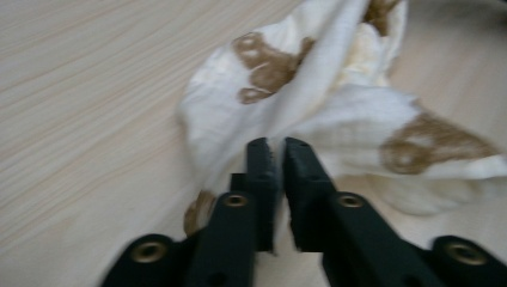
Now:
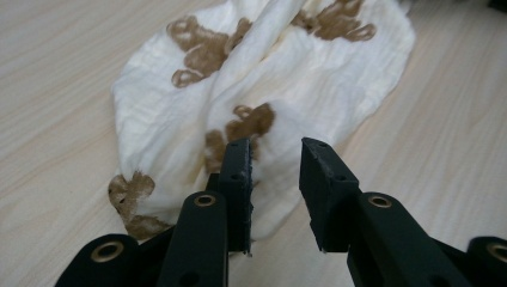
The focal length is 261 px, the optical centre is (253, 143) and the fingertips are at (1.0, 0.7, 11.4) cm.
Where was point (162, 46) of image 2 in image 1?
[225, 62]
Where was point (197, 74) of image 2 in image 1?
[265, 92]
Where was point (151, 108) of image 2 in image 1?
[220, 125]
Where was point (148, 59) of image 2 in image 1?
[213, 75]
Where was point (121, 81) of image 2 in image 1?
[188, 100]
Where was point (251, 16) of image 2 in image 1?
[314, 34]
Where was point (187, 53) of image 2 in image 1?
[252, 70]
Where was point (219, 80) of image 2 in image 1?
[292, 100]
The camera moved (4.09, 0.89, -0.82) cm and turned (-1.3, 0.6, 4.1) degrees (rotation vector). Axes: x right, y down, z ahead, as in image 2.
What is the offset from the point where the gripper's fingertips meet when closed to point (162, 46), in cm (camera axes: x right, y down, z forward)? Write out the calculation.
In image 1: (225, 62)
Lens distortion: small
With the camera's turn undone = (225, 62) rotated by (1.3, -0.6, -4.1) degrees = (216, 58)
Shift in x = 216 − 162 = 54 px
Pixels from centre = 216 − 253 = -37 px
Depth = (focal length × move right − pixels from centre × move ahead) ÷ shift = (261 × 4.09 − (-37) × (-0.82)) ÷ 54 = (1067.49 − 30.34) ÷ 54 = 1037.15 ÷ 54 = 19.2 cm
Right of the camera = (x − centre x) × depth ÷ focal length = (162 − 253) × 19.2 ÷ 261 = -6.7 cm
Down from the camera = (y − centre y) × depth ÷ focal length = (46 − 143) × 19.2 ÷ 261 = -7.1 cm
Offset = (right, down, depth) − fingertips = (-6.7, -7.1, 19.2) − (1.0, 0.7, 11.4) = (-7.7, -7.8, 7.8) cm
Between the fingers? no
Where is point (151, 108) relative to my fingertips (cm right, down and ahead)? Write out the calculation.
In image 1: (220, 125)
Lens distortion: small
With the camera's turn undone = (220, 125) rotated by (1.3, -0.6, -4.1) degrees = (216, 122)
Shift in x = 216 − 151 = 65 px
Pixels from centre = 216 − 253 = -37 px
Depth = (focal length × move right − pixels from centre × move ahead) ÷ shift = (261 × 4.09 − (-37) × (-0.82)) ÷ 65 = (1067.49 − 30.34) ÷ 65 = 1037.15 ÷ 65 = 16.0 cm
Right of the camera = (x − centre x) × depth ÷ focal length = (151 − 253) × 16.0 ÷ 261 = -6.3 cm
Down from the camera = (y − centre y) × depth ÷ focal length = (108 − 143) × 16.0 ÷ 261 = -2.1 cm
Offset = (right, down, depth) − fingertips = (-6.3, -2.1, 16.0) − (1.0, 0.7, 11.4) = (-7.3, -2.8, 4.6) cm
Between the fingers? no
